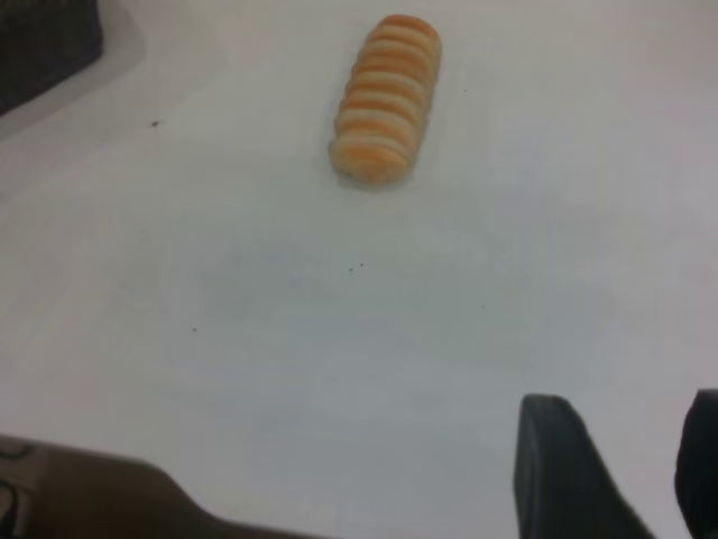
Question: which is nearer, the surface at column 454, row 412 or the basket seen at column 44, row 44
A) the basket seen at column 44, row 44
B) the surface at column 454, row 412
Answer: B) the surface at column 454, row 412

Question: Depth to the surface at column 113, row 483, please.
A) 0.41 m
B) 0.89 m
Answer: A) 0.41 m

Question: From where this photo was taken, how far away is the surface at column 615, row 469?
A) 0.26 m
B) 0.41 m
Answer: B) 0.41 m

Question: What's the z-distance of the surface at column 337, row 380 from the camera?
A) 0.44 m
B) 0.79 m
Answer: A) 0.44 m

